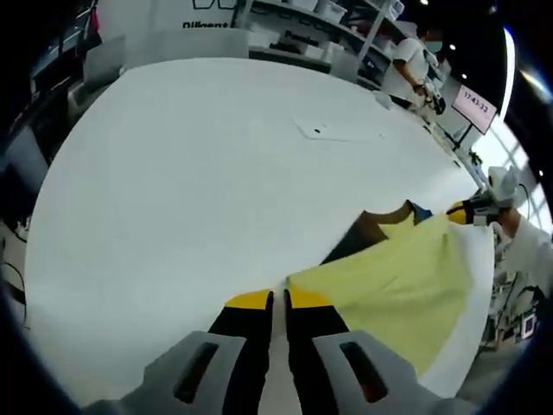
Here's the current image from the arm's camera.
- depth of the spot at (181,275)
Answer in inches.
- roughly 4.7in
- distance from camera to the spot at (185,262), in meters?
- roughly 0.125m
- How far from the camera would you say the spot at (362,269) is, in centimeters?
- roughly 15.8cm
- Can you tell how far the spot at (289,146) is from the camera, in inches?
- roughly 9.5in
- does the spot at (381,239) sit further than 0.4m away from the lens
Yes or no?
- no
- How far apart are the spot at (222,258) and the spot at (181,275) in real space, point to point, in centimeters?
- roughly 3.7cm
